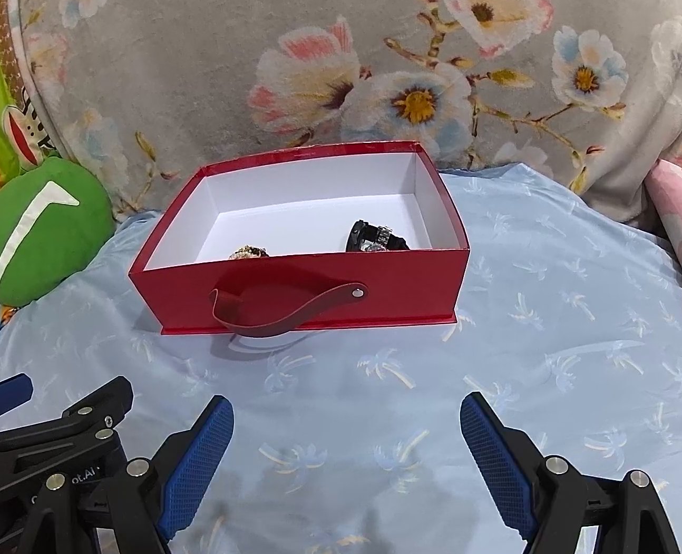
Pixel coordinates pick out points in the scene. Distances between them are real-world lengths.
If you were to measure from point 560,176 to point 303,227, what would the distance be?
481mm

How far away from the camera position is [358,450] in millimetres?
215

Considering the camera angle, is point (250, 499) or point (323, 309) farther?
point (323, 309)

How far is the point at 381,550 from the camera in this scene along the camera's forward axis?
0.494 ft

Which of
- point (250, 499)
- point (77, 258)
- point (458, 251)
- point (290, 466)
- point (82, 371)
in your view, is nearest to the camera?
point (250, 499)

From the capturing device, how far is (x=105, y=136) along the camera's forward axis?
46.8cm

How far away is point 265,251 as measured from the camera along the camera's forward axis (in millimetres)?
410

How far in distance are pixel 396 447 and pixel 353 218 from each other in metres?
0.32

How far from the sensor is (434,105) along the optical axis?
1.482 feet

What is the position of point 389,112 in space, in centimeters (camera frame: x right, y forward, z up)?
(7.4, 47.1, 26.5)

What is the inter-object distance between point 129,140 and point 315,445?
60.2 cm

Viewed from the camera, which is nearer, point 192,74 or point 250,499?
point 250,499

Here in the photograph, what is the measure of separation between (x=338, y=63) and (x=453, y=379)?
0.45m

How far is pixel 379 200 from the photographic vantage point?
483mm

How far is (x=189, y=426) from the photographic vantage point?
0.23 metres

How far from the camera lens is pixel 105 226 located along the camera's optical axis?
56.6 cm

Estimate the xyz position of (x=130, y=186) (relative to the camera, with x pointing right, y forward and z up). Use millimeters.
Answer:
(-431, 557, 199)

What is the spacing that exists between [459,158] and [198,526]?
619mm

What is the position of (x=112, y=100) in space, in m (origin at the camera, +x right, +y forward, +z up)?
(-0.408, 0.417, 0.332)

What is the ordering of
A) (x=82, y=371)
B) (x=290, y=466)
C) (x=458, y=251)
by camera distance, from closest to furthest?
(x=290, y=466) → (x=458, y=251) → (x=82, y=371)

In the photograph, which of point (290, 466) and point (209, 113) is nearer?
point (290, 466)

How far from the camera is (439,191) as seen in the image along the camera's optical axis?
1.157ft

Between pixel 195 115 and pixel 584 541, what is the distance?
2.328 feet
